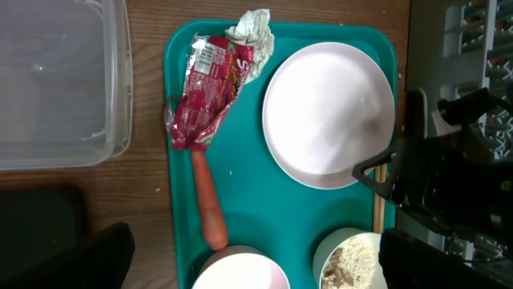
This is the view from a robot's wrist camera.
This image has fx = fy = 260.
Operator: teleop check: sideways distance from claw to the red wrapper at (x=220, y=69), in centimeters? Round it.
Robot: left: 4 cm
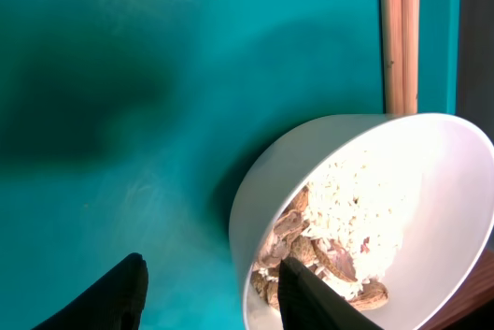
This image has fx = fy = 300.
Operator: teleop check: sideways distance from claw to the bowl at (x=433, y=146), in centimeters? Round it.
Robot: right: 10 cm
